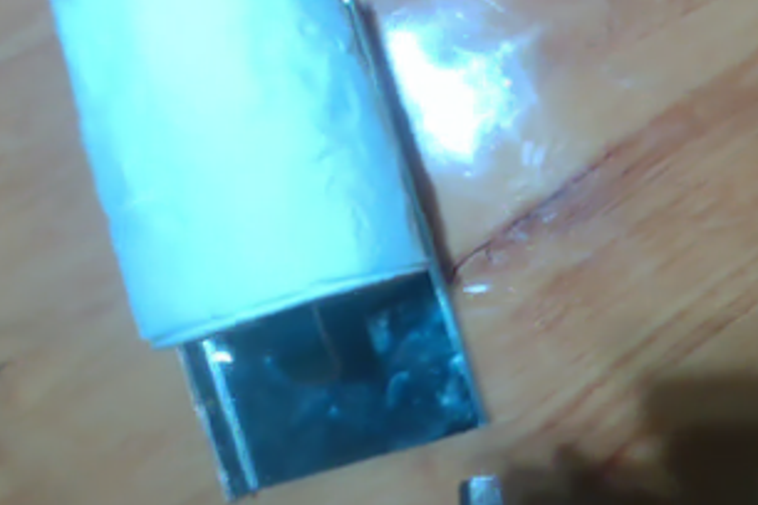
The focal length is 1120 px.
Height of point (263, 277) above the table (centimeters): 11.5
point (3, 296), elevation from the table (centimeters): 0.0
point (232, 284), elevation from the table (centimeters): 11.5
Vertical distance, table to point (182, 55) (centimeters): 11.1
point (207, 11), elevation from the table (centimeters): 10.9
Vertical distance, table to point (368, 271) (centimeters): 10.3
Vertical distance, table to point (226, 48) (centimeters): 10.9
